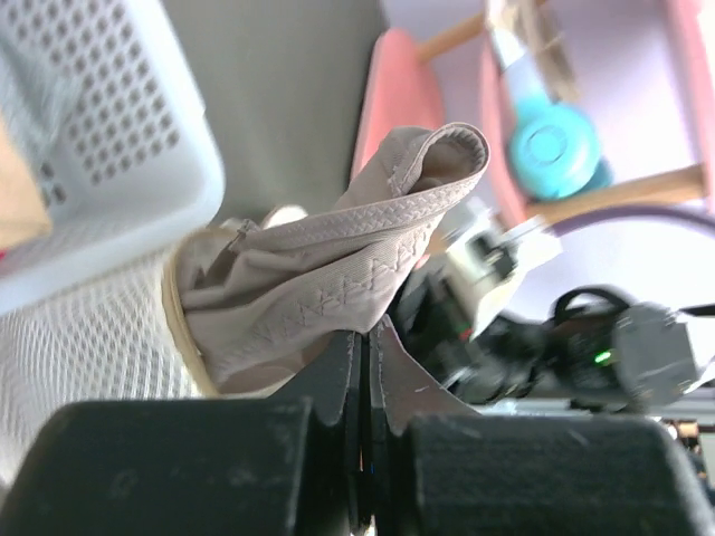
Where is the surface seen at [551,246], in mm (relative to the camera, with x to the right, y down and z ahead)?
(107, -13, 248)

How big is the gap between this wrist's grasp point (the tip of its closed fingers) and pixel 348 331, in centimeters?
2.5

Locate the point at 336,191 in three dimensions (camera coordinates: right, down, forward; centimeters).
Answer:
(-3.2, -9.2, 52.3)

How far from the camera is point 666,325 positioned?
0.239 m

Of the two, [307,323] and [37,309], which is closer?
[307,323]

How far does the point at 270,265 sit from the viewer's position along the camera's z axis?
0.132m

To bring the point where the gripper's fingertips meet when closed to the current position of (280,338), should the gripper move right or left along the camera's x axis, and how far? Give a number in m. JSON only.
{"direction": "left", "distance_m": 0.026}

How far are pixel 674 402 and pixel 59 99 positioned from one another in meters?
0.384

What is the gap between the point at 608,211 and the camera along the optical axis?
1.327 ft

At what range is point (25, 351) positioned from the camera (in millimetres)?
179

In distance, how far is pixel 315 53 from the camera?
0.536 meters

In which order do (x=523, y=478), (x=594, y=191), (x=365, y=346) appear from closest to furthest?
(x=523, y=478), (x=365, y=346), (x=594, y=191)

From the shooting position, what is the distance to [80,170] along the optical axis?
28.4 cm

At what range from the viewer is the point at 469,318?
0.254 meters

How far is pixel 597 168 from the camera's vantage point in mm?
408

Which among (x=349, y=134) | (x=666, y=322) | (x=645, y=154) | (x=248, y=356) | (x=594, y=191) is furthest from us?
(x=645, y=154)

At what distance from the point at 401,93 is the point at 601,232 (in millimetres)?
402

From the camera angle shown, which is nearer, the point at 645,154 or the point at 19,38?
the point at 19,38

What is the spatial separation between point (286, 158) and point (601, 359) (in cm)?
35.4

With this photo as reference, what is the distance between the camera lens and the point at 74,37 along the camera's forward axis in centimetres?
25.1

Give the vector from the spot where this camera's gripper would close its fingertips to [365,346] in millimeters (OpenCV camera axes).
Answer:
(0, 1, -36)

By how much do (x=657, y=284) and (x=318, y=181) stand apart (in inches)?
22.82

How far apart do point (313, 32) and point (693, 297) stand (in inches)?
27.13

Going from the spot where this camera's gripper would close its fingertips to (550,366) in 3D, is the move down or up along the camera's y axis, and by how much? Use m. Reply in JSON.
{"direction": "down", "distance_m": 0.042}

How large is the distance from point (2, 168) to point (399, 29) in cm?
65.1

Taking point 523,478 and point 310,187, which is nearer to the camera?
point 523,478

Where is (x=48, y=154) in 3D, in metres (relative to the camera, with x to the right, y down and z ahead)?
(-0.203, -0.073, 0.278)
